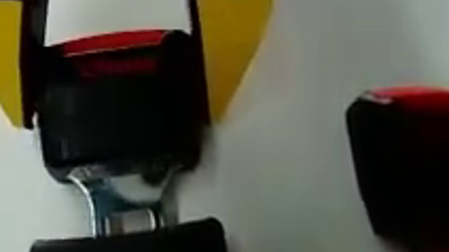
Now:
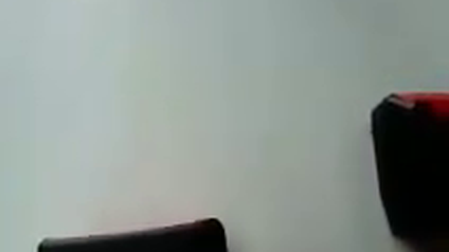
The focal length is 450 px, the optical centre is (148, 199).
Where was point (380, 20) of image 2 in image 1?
[348, 15]
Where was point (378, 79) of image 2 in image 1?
[351, 73]
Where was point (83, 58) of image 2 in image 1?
hidden
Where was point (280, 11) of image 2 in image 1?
hidden
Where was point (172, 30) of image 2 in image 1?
hidden
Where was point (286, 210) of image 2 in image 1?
[268, 215]
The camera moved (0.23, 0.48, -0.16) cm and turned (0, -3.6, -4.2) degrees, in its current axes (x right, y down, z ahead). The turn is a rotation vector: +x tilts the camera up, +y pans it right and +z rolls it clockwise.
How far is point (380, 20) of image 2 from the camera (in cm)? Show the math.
In image 1: (348, 15)
Lens distortion: too large to triangulate
Depth by eye ≈ 15.5 cm
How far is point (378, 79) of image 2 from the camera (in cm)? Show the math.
In image 1: (351, 73)
Lens distortion: too large to triangulate
Depth by eye ≈ 14.8 cm
